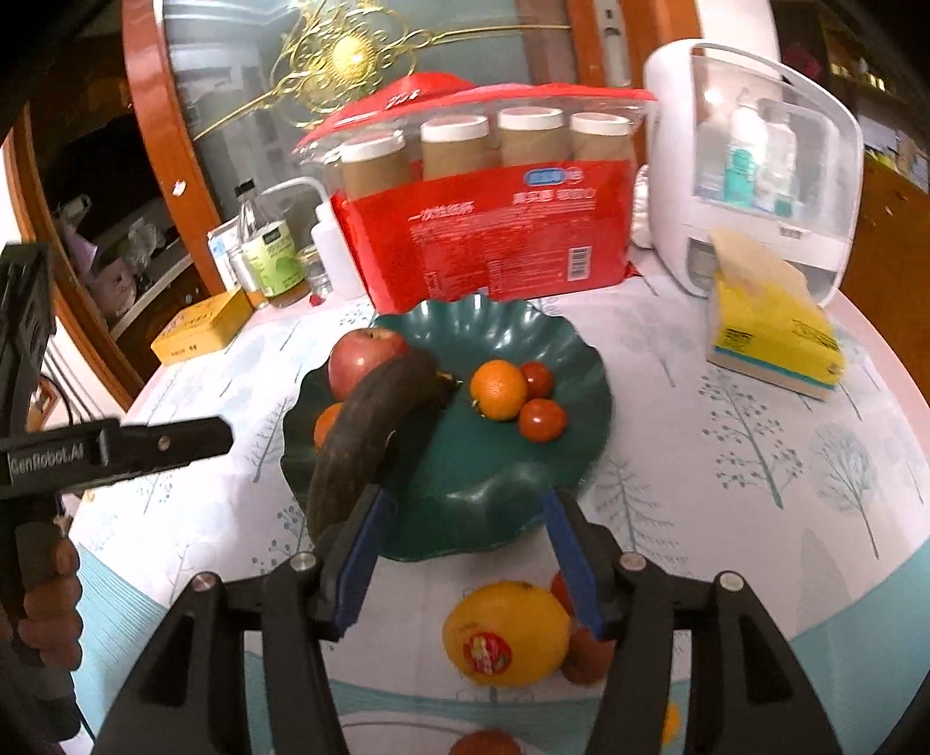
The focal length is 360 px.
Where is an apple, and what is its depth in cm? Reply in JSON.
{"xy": [360, 349], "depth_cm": 24.2}
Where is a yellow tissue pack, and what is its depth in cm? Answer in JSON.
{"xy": [766, 329], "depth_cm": 20.3}
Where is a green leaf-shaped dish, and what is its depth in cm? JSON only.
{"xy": [472, 491], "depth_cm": 21.4}
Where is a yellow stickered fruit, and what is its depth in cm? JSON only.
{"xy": [505, 635], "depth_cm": 11.5}
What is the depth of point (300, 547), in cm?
20.7
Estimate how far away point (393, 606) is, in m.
0.17
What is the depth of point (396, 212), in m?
0.26
